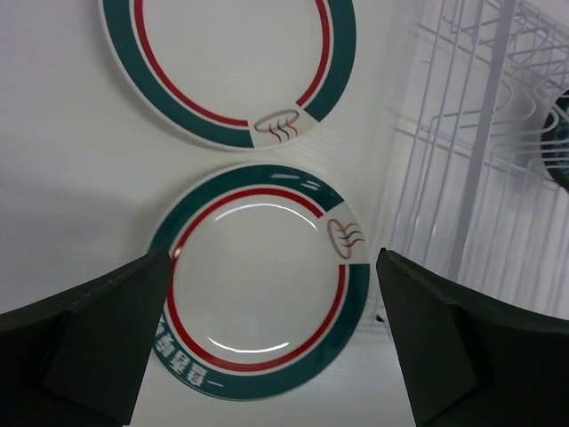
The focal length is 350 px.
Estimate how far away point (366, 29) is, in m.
0.328
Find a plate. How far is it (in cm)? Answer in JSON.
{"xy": [265, 244], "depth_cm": 30.3}
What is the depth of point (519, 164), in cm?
42.0
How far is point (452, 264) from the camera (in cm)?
25.0
